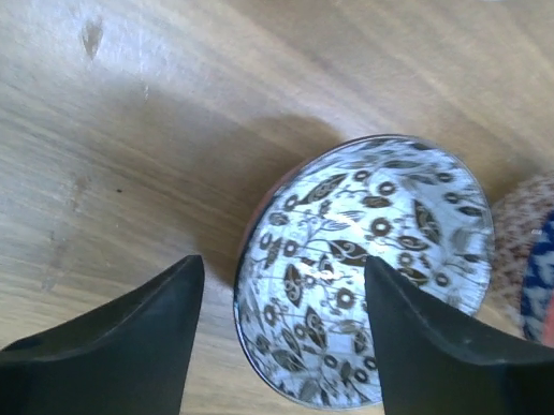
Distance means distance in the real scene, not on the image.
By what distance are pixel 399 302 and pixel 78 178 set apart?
14.0cm

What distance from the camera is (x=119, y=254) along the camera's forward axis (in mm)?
189

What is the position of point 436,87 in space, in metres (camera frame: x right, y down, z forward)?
(0.085, -0.064, 0.220)

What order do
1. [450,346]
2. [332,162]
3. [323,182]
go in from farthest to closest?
[323,182]
[332,162]
[450,346]

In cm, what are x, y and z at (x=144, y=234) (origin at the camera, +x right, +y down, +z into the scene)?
(-5.9, 1.2, 19.0)

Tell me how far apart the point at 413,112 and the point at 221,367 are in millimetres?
167

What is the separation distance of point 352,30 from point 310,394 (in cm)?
16.5

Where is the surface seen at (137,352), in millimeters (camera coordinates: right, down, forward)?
(-31, 32, 94)

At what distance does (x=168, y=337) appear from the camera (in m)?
0.114

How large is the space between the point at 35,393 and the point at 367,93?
0.188 meters

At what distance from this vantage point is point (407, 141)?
15.5cm

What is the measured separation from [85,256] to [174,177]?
5.1 cm

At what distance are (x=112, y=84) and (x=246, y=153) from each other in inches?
2.46

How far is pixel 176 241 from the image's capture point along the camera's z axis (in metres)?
0.196

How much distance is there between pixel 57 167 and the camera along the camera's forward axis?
0.174 metres

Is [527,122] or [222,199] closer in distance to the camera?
[222,199]

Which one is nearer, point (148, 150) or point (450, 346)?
point (450, 346)

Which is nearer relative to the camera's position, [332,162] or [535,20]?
[332,162]

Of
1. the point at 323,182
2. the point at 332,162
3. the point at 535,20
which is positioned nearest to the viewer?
the point at 332,162

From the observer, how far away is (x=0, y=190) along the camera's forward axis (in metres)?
0.169

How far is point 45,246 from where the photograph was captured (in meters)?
0.179

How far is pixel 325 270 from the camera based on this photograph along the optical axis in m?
0.212

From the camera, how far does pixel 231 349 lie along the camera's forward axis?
0.713 feet
